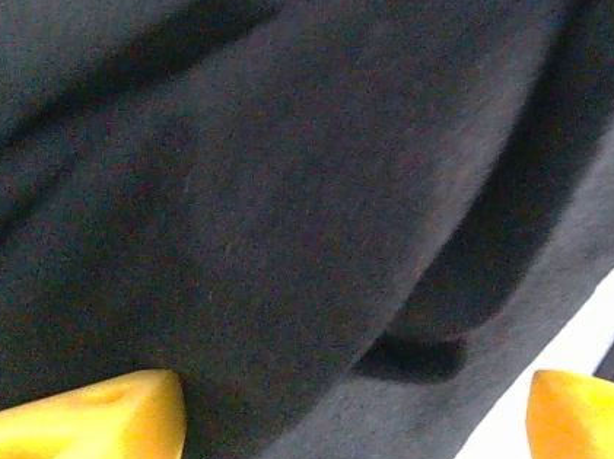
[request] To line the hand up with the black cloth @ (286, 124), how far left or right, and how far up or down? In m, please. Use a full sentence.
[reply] You point straight at the black cloth @ (286, 124) after moving 0.010 m left and 0.044 m up.
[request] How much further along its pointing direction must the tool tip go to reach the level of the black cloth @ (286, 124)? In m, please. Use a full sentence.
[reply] The fingertips would come level with the black cloth @ (286, 124) after a forward move of 0.010 m.
